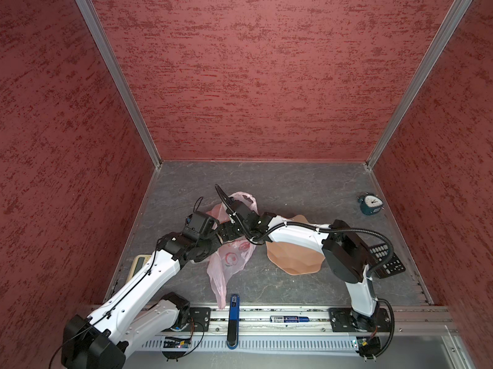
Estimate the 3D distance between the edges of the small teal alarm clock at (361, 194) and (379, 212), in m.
0.10
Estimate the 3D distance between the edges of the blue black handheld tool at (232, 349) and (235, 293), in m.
0.16
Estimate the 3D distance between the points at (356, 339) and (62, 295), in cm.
91.9
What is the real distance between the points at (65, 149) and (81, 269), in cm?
38.6
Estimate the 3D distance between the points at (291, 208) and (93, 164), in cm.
80.4
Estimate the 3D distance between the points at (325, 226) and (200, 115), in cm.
78.1
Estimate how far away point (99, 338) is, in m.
0.38
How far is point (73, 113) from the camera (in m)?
0.69
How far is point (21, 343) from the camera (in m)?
0.54
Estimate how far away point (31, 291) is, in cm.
56.5
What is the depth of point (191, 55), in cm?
84.3
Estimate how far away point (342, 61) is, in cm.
85.8
